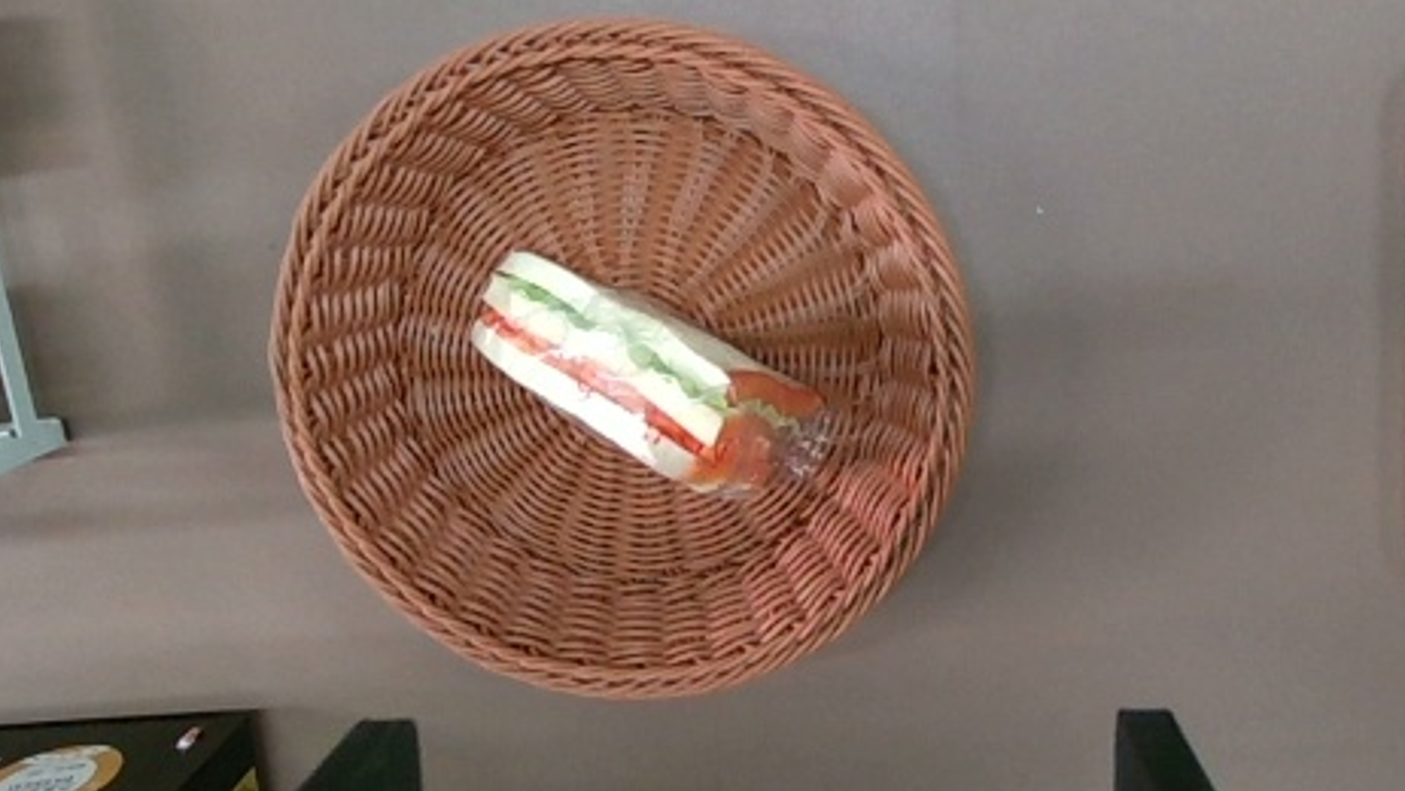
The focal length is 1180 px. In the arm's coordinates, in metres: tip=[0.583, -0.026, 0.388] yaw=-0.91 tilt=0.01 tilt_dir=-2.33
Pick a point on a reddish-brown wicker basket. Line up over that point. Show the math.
Reddish-brown wicker basket: pixel (646, 153)
Where the gripper would land: (815, 266)
Gap right in the picture ≈ -0.076 m
Gap up in the picture ≈ 0.051 m
Picture right, in the arm's axes = (cos(yaw), sin(yaw)) = (cos(-0.91), sin(-0.91)) = (0.614, -0.790)
Picture up, in the arm's axes = (-sin(yaw), cos(yaw)) = (0.790, 0.614)
Move = gap right × picture right + gap up × picture up = -0.076 × (0.614, -0.790) + 0.051 × (0.790, 0.614) = (-0.006, 0.091) m
Target = tip + move = (0.583, -0.026) + (-0.006, 0.091) = (0.577, 0.065) m
Distance to move = √((-0.006)² + 0.091²) = 0.091 m
Lined up already (within 0.02 m)? 0.091 ≥ 0.02, so no
